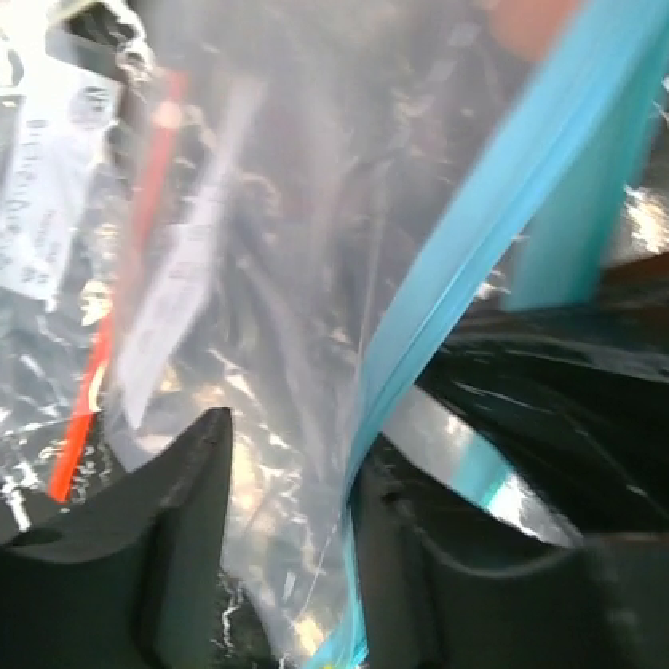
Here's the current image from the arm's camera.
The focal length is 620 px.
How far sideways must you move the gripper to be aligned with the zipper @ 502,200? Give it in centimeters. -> My estimate is 3.3 cm right.
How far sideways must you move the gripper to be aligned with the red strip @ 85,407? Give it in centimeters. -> My estimate is 12.8 cm left.
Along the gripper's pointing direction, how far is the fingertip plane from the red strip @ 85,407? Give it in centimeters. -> 13.6 cm forward.
